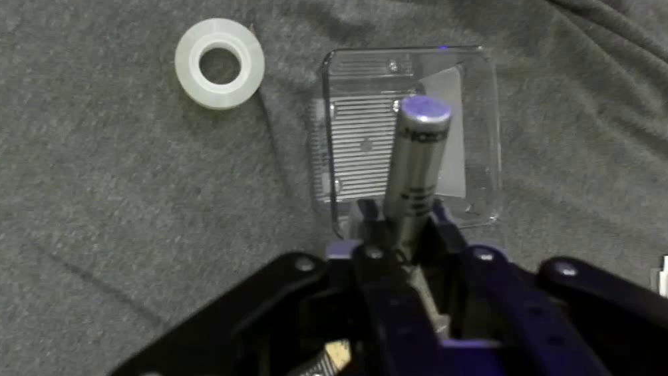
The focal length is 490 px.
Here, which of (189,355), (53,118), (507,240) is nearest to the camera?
(189,355)

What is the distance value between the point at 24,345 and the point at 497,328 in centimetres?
29.1

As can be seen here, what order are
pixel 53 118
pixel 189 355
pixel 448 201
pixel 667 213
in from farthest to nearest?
pixel 667 213
pixel 448 201
pixel 53 118
pixel 189 355

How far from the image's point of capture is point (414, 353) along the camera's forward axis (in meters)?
0.084

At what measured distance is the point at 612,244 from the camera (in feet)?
1.319

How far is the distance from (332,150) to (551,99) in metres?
0.182

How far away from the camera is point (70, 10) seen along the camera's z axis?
0.932 ft

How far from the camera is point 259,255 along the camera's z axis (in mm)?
321

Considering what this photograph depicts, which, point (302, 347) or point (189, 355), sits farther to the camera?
point (302, 347)

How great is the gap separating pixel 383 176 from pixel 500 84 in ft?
0.380

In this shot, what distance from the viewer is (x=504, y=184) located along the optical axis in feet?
1.220

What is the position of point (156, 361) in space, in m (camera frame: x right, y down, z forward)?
(-0.032, 0.031, 0.087)

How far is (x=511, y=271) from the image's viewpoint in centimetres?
12.2

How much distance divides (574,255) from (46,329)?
0.378 m

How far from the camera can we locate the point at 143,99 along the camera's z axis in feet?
0.978

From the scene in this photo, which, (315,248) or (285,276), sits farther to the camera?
(315,248)

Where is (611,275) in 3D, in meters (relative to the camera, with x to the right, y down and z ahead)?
(0.067, 0.021, 0.122)

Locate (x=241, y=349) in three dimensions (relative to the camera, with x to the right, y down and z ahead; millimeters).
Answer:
(-18, 31, 93)

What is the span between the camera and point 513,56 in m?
0.367

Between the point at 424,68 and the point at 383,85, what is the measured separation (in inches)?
1.17

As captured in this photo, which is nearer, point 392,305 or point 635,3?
point 392,305

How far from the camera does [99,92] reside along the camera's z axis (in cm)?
29.1

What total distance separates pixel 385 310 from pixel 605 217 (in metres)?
0.365
